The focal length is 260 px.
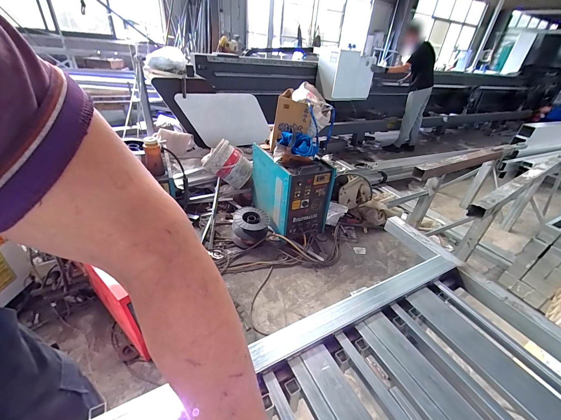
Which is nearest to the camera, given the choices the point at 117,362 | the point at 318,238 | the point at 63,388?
the point at 63,388

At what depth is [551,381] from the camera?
0.493 metres

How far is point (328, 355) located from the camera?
48.4cm

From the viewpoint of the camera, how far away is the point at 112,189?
0.185 metres

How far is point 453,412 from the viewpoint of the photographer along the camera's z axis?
42.7 cm

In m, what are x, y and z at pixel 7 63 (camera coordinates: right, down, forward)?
(-0.152, -0.082, 0.145)

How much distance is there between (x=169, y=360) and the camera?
0.703ft

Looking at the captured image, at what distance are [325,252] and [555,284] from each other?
1.324 meters

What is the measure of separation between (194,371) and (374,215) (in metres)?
2.217

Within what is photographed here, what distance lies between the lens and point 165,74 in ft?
7.164

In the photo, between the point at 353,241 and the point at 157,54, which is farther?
the point at 157,54

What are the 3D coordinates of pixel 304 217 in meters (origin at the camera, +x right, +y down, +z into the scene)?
(0.170, 0.054, 1.873)

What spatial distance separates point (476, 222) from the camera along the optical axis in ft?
5.516

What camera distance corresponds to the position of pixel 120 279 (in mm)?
201

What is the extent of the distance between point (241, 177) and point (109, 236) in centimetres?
199.7

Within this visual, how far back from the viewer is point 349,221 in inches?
92.24

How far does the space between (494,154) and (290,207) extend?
188.5cm

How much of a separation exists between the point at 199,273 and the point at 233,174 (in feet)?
6.542

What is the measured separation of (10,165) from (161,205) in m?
0.088

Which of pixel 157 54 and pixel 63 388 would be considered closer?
pixel 63 388

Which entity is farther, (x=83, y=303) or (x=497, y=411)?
(x=83, y=303)

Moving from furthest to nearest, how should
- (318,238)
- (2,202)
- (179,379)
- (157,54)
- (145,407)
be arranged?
1. (157,54)
2. (318,238)
3. (145,407)
4. (179,379)
5. (2,202)

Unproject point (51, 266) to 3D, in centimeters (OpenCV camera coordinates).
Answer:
(-112.9, 27.7, 128.5)
